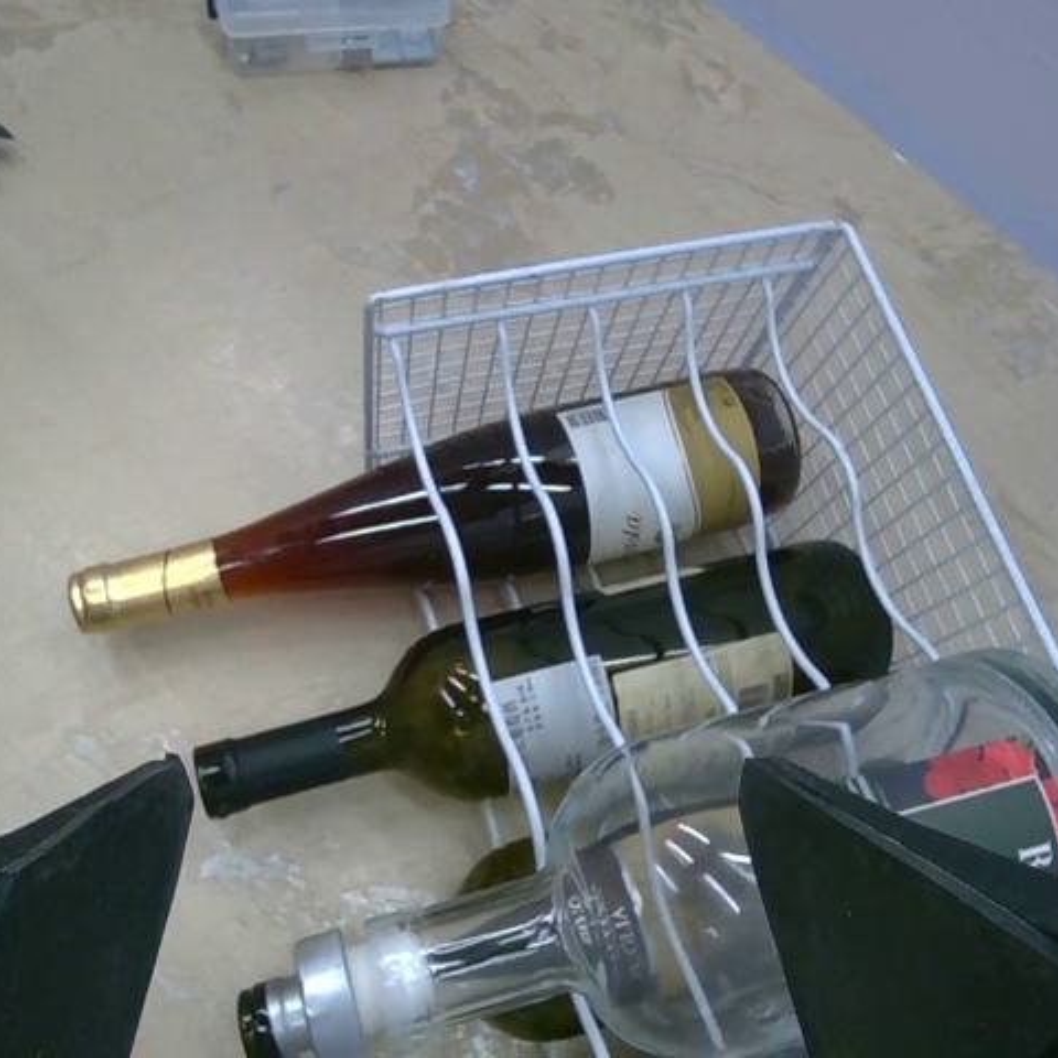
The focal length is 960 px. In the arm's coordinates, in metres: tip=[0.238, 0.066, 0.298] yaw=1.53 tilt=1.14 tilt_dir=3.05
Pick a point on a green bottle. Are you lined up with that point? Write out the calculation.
Green bottle: pixel (419, 732)
Going straight down, the gripper lands at: (388, 889)
Error right in the picture ≈ 0.009 m
Error up in the picture ≈ 0.055 m
Picture right, in the arm's axes = (cos(yaw), sin(yaw)) = (cos(1.53), sin(1.53)) = (0.041, 0.999)
Picture up, in the arm's axes = (-sin(yaw), cos(yaw)) = (-0.999, 0.041)
Move = error right × picture right + error up × picture up = 0.009 × (0.041, 0.999) + 0.055 × (-0.999, 0.041) = (-0.055, 0.011) m
Goal = tip + move = (0.238, 0.066) + (-0.055, 0.011) = (0.183, 0.077) m
Length of the move = √((-0.055)² + 0.011²) = 0.056 m
Lined up (within 0.02 m)? 0.056 ≥ 0.02, so no
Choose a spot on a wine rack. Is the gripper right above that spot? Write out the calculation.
Wine rack: pixel (505, 342)
Going straight down, the gripper lands at: (388, 889)
Error right in the picture ≈ 0.035 m
Error up in the picture ≈ 0.197 m
Picture right, in the arm's axes = (cos(yaw), sin(yaw)) = (cos(1.53), sin(1.53)) = (0.041, 0.999)
Picture up, in the arm's axes = (-sin(yaw), cos(yaw)) = (-0.999, 0.041)
Move = error right × picture right + error up × picture up = 0.035 × (0.041, 0.999) + 0.197 × (-0.999, 0.041) = (-0.195, 0.043) m
Goal = tip + move = (0.238, 0.066) + (-0.195, 0.043) = (0.043, 0.109) m
Length of the move = √((-0.195)² + 0.043²) = 0.200 m
Lined up (within 0.02 m)? 0.200 ≥ 0.02, so no
